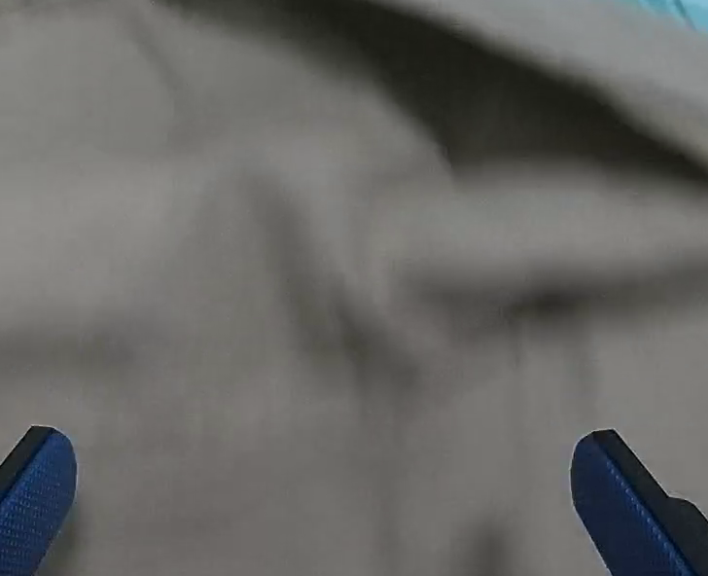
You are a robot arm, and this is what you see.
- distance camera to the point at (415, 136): 6.9 inches
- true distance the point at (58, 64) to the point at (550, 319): 7.2 inches
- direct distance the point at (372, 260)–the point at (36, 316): 3.4 inches
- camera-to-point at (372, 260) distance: 5.8 inches
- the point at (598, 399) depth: 5.8 inches
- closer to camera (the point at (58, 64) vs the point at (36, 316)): the point at (36, 316)
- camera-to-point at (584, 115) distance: 6.6 inches
